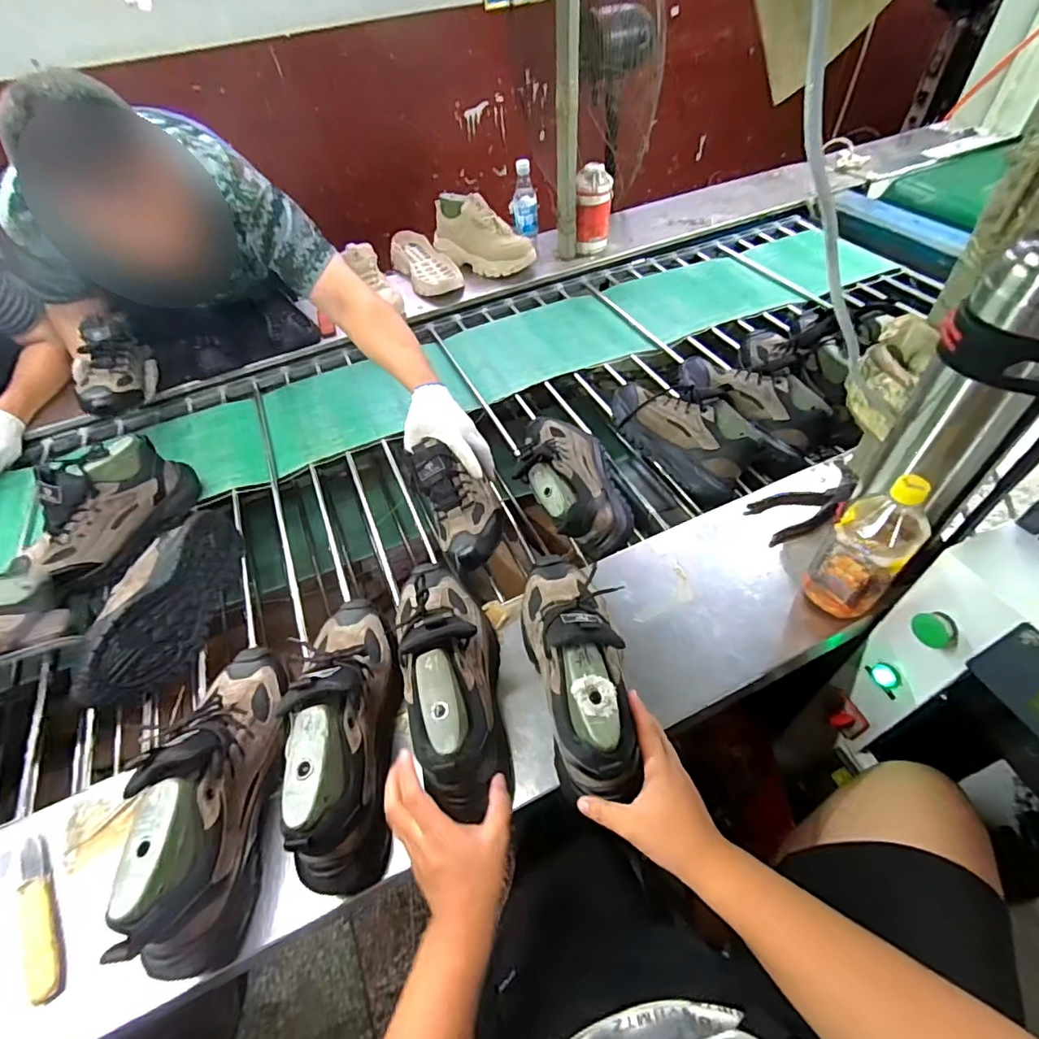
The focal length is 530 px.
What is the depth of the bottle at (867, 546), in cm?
60.5
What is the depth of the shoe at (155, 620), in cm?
75.2
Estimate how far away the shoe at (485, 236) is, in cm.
138.5
